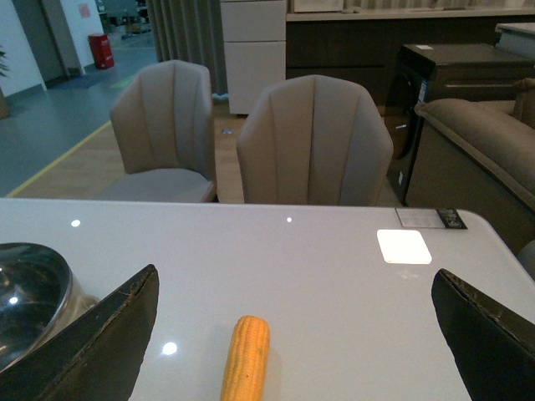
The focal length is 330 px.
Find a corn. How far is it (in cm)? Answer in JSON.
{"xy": [244, 376], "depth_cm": 37.7}
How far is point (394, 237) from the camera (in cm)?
69.0
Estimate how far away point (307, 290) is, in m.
0.570
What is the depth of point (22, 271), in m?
0.446
